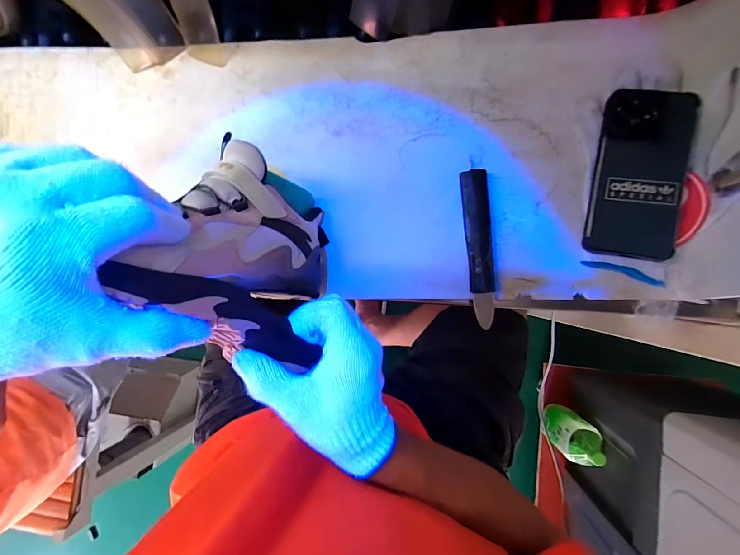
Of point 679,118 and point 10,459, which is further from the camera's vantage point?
point 10,459

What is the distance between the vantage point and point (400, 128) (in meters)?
0.38

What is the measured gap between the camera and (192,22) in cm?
36.9

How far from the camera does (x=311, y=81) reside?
1.282ft

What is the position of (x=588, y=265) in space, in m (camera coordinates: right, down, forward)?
(0.227, -0.012, 0.353)

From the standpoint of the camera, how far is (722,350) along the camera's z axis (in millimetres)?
371

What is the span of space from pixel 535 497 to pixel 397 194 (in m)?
1.00

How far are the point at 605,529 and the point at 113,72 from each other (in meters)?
1.16

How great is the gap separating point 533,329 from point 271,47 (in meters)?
0.86

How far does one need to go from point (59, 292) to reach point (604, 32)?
0.50 m

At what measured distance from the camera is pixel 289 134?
39.5cm

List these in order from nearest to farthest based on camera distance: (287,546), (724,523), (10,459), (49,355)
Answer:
1. (49,355)
2. (287,546)
3. (724,523)
4. (10,459)

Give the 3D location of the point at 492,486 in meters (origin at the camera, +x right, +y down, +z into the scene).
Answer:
(0.125, 0.213, 0.346)

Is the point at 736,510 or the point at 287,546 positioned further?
the point at 736,510

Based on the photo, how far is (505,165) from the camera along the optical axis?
1.211 feet

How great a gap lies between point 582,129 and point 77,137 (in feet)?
1.96

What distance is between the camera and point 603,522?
28.53 inches

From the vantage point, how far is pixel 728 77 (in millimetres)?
311

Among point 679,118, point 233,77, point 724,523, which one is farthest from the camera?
point 724,523

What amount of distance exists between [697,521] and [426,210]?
1.989 feet

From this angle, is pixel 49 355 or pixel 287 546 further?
pixel 287 546

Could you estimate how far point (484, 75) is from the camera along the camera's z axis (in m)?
0.37

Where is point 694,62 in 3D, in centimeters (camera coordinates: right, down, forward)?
(31.2, -20.7, 32.8)
